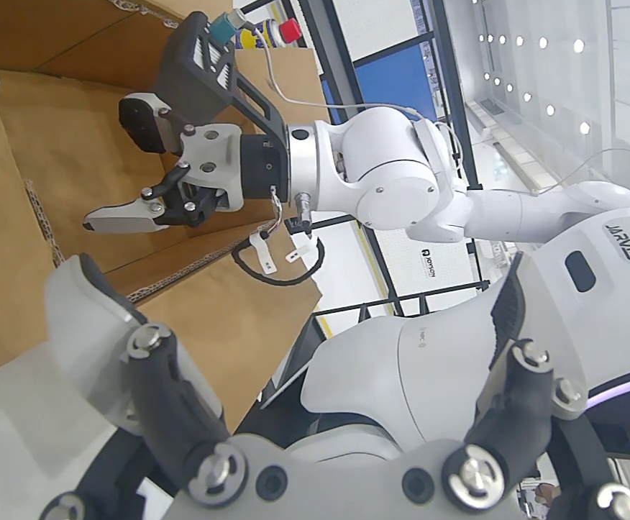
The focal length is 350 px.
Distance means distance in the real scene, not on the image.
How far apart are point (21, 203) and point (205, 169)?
123mm

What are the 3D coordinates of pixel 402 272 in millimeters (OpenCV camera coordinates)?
(960, 143, 3741)

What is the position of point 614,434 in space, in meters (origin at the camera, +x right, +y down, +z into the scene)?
(0.312, 0.184, 0.327)

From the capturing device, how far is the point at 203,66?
0.188 meters

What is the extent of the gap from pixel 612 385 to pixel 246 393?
0.344 meters

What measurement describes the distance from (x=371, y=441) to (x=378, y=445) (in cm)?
1.3

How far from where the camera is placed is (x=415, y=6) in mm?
2462

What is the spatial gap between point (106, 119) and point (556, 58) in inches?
247.91

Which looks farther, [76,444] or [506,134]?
[506,134]

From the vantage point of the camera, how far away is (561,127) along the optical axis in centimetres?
490.4

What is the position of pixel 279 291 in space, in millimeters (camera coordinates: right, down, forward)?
(-40, 36, 400)

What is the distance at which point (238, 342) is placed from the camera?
0.312 m

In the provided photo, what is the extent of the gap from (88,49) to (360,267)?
3.158 metres

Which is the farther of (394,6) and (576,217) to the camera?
(394,6)

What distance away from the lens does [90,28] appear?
11.91 inches

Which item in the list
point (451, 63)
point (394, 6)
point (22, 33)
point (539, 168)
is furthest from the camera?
point (539, 168)

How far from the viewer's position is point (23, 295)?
0.171 metres

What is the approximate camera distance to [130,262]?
417mm

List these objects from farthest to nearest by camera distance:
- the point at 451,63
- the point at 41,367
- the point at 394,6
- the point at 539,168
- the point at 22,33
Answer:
1. the point at 539,168
2. the point at 394,6
3. the point at 451,63
4. the point at 41,367
5. the point at 22,33

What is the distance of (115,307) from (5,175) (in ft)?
0.465

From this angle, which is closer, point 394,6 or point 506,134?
point 394,6

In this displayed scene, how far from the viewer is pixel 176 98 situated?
196 mm

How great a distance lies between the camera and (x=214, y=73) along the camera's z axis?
7.62 inches
